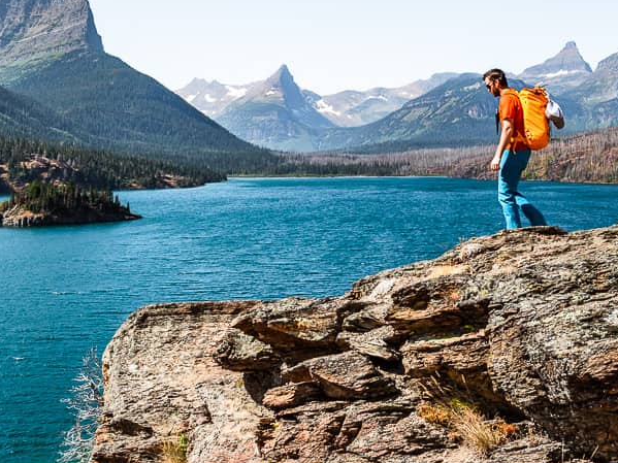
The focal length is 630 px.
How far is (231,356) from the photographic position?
65.8 feet

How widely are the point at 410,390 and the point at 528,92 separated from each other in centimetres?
827

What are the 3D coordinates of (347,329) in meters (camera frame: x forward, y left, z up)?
(17.85, -1.04, -2.64)

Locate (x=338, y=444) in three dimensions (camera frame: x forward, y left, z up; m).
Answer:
(16.01, -0.72, -5.09)

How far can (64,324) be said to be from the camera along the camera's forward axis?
67867 mm

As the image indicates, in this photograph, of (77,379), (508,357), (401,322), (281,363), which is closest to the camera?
(508,357)

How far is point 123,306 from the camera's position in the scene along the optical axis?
7382 centimetres

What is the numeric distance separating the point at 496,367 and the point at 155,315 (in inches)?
653

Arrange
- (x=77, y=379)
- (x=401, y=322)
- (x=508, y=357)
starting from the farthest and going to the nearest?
(x=77, y=379) → (x=401, y=322) → (x=508, y=357)

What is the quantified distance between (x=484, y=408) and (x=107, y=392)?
15.6 metres

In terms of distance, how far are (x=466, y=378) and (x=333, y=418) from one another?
3.96m

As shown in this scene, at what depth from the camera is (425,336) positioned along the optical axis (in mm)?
15437

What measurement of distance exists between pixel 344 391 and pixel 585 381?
6744mm

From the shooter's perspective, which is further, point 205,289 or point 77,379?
point 205,289

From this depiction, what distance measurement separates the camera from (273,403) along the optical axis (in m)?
18.0

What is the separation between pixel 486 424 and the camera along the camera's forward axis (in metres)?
13.7

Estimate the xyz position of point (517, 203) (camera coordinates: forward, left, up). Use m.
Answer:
(18.09, -5.91, 0.82)

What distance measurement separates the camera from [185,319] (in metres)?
26.0

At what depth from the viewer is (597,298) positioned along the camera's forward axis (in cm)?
1210

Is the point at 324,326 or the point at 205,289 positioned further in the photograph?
the point at 205,289

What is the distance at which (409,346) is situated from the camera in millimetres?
15260

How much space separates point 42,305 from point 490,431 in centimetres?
7212

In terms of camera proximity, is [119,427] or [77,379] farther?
[77,379]
